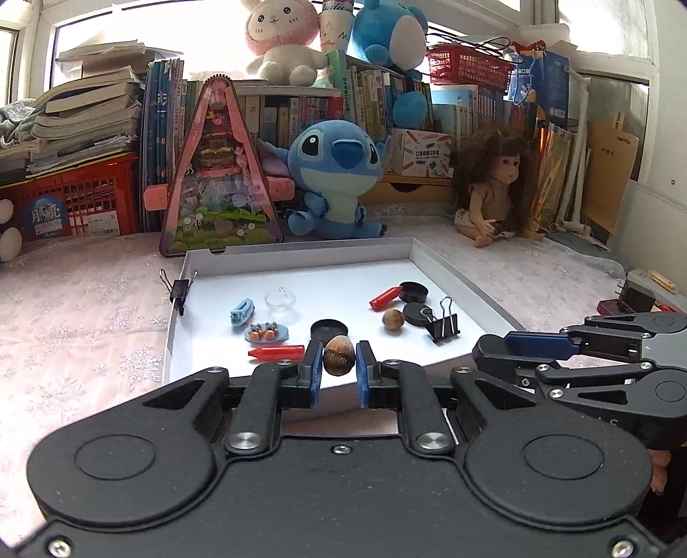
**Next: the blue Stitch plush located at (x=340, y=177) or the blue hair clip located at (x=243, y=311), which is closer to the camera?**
The blue hair clip

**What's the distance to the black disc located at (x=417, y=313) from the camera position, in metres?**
0.318 metres

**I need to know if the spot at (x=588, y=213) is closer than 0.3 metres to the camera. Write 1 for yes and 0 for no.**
0

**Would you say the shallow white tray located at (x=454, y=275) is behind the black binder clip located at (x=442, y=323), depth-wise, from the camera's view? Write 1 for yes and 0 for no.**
1

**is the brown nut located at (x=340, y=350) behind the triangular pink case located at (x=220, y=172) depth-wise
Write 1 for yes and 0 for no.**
0

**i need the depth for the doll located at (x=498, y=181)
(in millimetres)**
561 millimetres

